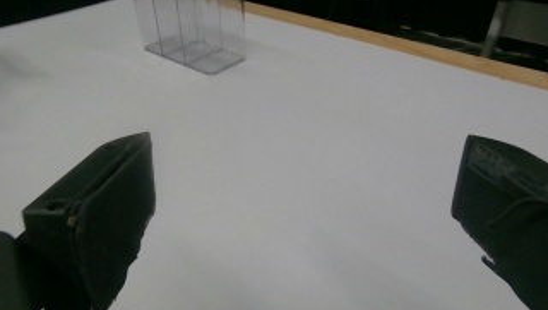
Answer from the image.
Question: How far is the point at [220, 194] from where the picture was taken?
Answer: About 25.7 centimeters.

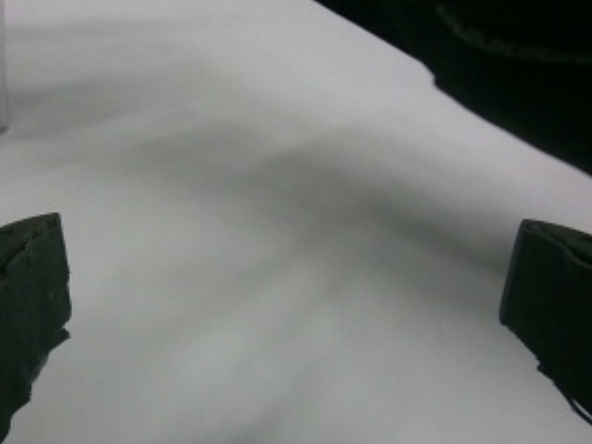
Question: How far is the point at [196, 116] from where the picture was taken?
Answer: About 29.3 centimeters.

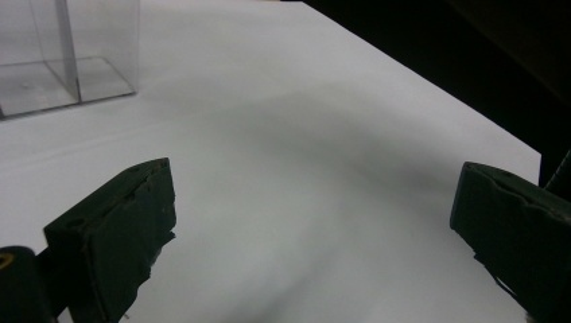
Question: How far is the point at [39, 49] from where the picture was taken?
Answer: About 16.2 centimeters.

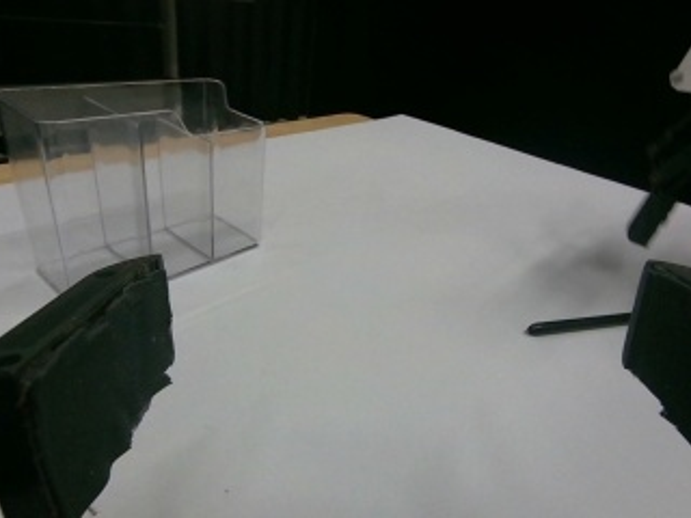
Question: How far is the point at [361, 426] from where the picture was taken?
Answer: About 20.9 centimeters.

